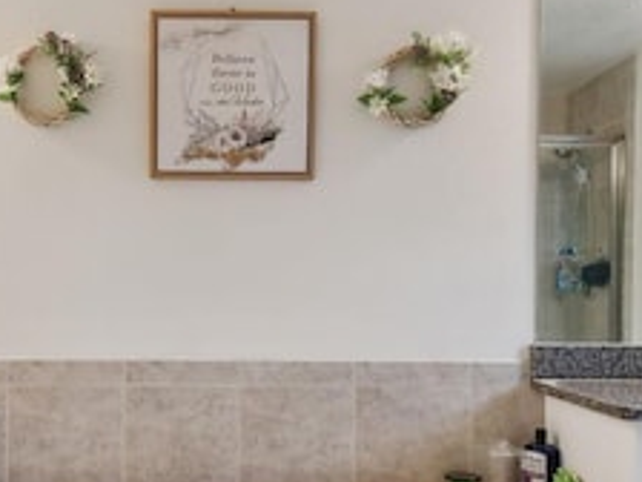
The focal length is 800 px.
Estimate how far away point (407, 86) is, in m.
2.242
